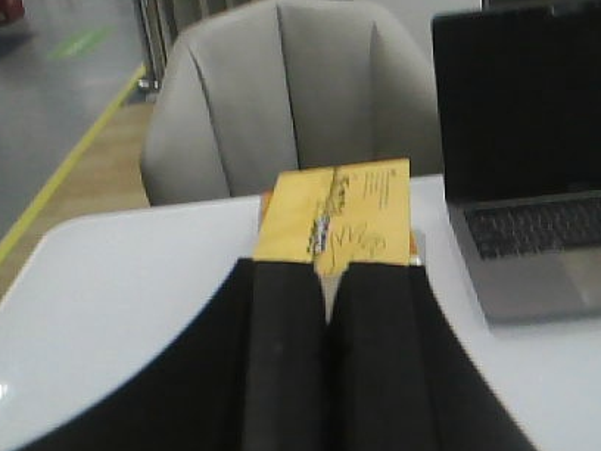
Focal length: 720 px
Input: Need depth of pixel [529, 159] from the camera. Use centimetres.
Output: 78.7
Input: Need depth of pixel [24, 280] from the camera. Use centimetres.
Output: 80.7
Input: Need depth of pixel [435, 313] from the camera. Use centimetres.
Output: 10.2
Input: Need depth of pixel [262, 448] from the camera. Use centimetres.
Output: 7.9
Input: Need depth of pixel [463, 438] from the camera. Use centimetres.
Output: 7.9
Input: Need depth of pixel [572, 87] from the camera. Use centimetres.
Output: 75.8
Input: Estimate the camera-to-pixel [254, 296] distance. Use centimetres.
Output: 10.5
